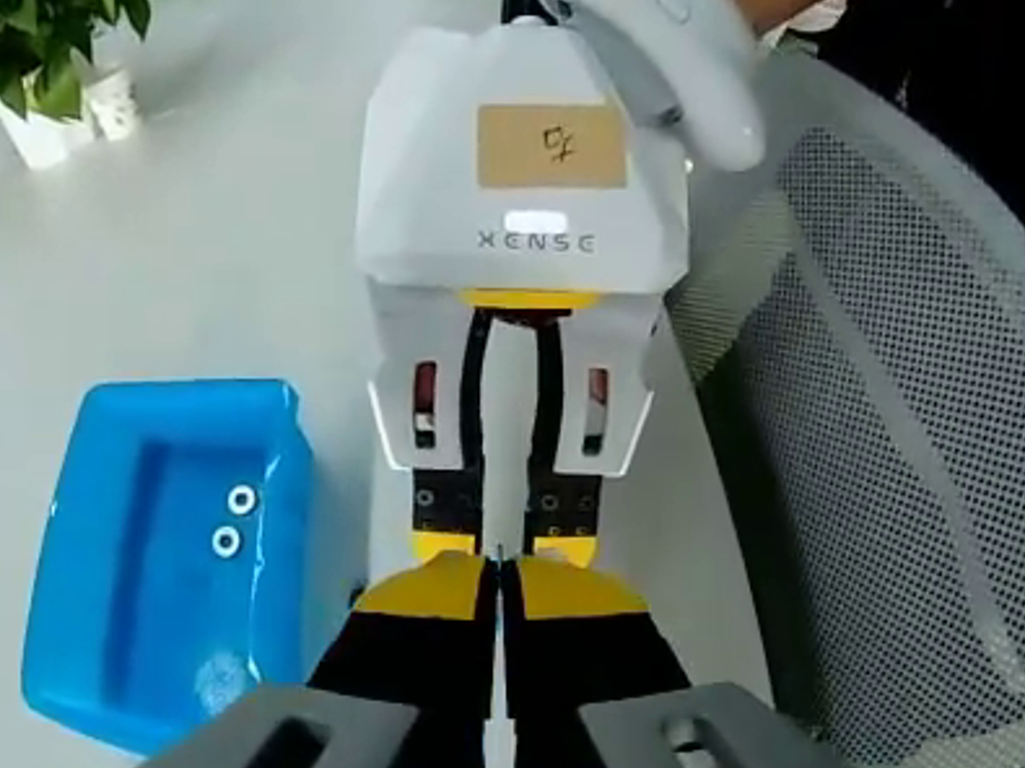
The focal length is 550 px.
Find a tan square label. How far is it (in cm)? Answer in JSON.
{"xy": [533, 146], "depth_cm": 8.7}
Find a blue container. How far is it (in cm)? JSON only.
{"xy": [169, 574], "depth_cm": 20.5}
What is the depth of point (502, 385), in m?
0.283
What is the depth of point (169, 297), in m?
0.331
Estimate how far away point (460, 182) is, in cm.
8.9
